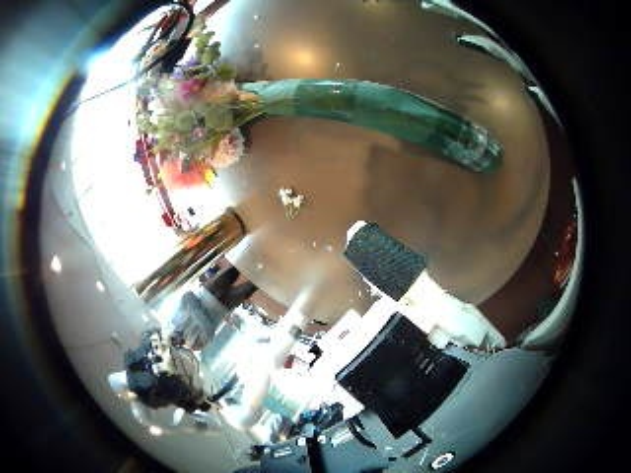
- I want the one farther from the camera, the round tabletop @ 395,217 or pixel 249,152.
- It would be pixel 249,152.
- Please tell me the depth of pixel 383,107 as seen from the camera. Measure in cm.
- Its depth is about 7.9cm.
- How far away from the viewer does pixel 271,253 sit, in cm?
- The depth is 34.7cm.
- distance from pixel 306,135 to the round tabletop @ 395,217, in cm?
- About 14.1cm.
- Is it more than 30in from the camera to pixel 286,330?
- No
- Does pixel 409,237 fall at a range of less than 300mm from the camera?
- Yes
